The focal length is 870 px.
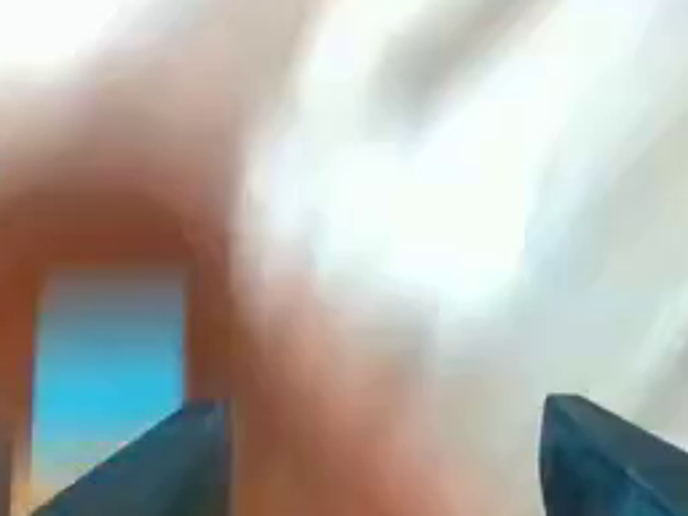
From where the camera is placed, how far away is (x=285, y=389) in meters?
0.211

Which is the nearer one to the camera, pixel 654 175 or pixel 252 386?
pixel 252 386

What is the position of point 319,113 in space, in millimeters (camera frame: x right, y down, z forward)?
(-7, -37, 228)

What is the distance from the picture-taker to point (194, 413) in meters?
0.098

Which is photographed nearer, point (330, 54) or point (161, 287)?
point (161, 287)

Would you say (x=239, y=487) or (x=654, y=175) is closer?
(x=239, y=487)

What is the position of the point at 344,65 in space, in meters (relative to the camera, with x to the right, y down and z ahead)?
(0.000, -0.051, 0.232)

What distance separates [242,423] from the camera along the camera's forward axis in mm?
208

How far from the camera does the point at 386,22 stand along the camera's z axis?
23.6cm

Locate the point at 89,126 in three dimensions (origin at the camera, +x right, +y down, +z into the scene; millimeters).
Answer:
(-64, -33, 217)

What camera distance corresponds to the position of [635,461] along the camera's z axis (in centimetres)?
8.6

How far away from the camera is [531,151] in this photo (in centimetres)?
23.5

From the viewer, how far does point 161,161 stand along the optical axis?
8.59 inches

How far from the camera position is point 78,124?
0.217 metres

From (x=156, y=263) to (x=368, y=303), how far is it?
5.3 centimetres

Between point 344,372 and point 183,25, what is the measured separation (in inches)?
3.90

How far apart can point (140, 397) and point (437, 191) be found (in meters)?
0.092

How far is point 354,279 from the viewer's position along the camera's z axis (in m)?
0.220

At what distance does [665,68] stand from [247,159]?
0.120m

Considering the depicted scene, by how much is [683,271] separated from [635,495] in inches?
6.59
